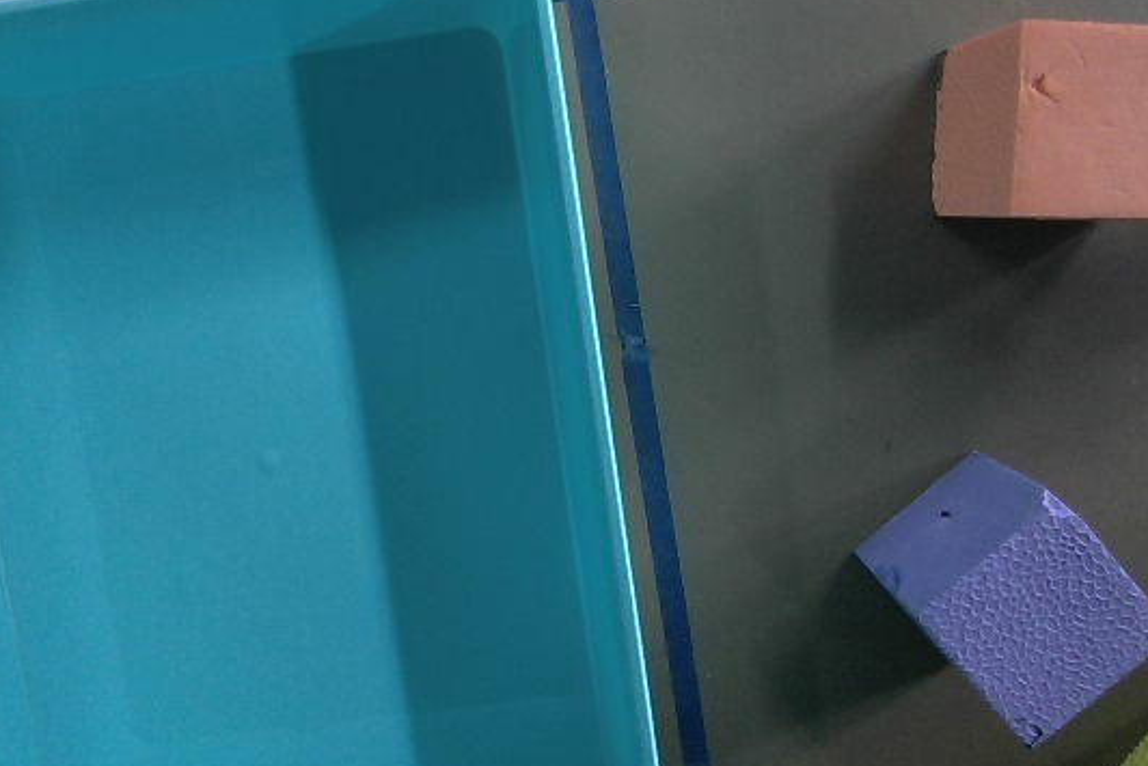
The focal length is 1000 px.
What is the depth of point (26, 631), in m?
0.387
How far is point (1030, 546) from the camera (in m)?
0.321
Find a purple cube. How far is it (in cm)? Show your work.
Location: (1006, 577)
Endpoints: (946, 653), (1089, 528)
Apparent span = √((1089 − 946)² + (653 − 528)²) = 190 px
Physical span ≈ 6.1 cm
Distance = focal length × physical span ÷ apparent span = 1000 × 6.1 ÷ 190 = 32.1 cm
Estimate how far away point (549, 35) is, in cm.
26.8
